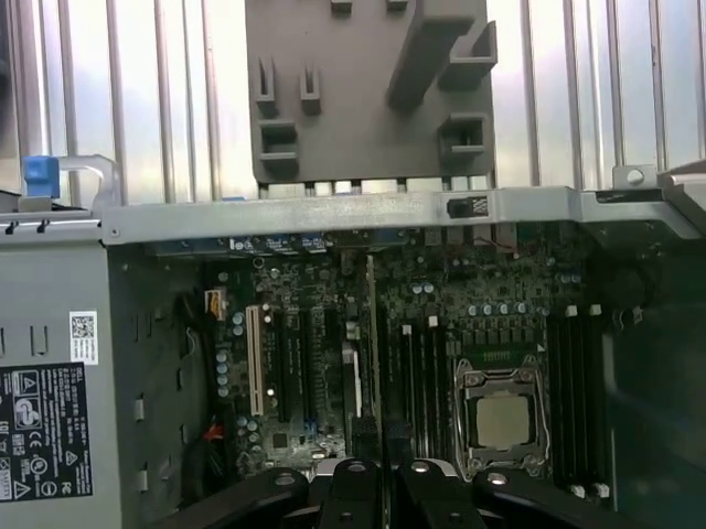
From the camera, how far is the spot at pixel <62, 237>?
20.1 centimetres
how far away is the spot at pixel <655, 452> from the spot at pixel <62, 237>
39.7 centimetres
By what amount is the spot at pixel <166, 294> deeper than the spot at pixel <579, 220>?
5.4 centimetres
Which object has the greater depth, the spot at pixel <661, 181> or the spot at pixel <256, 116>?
the spot at pixel <256, 116>
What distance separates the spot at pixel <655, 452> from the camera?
31.0 centimetres
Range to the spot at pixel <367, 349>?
35.5 centimetres
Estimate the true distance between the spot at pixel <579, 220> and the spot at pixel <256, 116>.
26.5 centimetres
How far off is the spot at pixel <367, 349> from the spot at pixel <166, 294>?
16.0 centimetres
